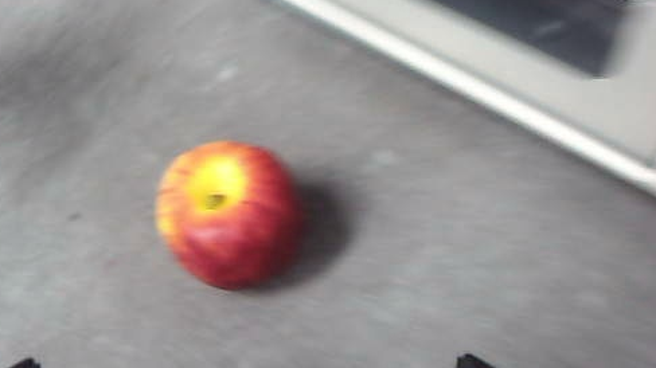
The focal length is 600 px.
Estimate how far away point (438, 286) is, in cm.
30.4
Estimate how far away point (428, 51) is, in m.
0.335
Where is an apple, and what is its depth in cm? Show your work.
Position in the image: (227, 215)
Endpoints: (200, 146), (258, 283)
Size in the image = sqrt((258 - 200)**2 + (283 - 146)**2) = 149 px
Real size ~ 7.4 cm
Distance from the camera = focal length * real size / size in the image = 600 * 7.4 / 149 = 29.8 cm
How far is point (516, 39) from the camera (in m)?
0.283
